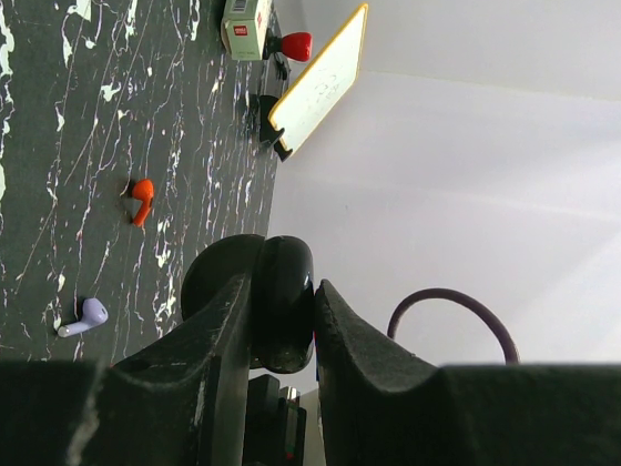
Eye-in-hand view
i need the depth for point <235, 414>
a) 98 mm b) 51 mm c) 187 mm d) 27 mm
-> a
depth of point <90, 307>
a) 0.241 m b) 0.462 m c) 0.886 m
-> a
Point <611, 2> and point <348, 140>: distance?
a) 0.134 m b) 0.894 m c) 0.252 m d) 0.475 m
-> d
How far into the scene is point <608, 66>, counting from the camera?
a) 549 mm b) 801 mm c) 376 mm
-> b
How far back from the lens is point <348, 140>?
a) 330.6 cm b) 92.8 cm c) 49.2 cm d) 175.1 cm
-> b
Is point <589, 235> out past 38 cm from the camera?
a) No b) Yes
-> b
